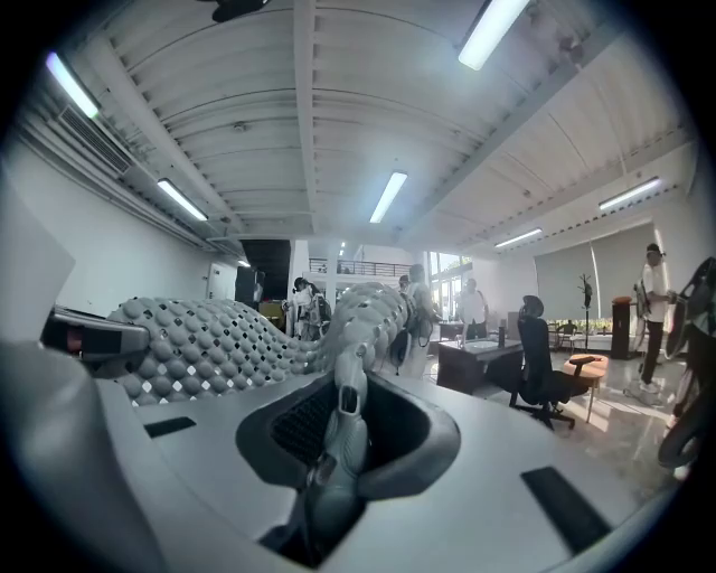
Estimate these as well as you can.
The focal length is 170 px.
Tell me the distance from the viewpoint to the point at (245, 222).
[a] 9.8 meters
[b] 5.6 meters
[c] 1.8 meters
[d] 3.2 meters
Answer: [d]
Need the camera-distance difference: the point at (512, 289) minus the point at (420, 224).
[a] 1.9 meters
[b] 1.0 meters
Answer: [b]
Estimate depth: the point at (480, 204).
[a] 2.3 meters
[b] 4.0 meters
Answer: [a]
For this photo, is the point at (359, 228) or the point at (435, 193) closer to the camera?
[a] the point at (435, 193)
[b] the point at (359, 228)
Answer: [a]
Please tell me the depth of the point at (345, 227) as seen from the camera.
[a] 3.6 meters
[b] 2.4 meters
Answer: [a]
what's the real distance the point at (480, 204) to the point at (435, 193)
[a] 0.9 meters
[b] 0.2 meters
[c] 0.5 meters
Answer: [a]
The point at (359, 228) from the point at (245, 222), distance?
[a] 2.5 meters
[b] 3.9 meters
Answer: [a]
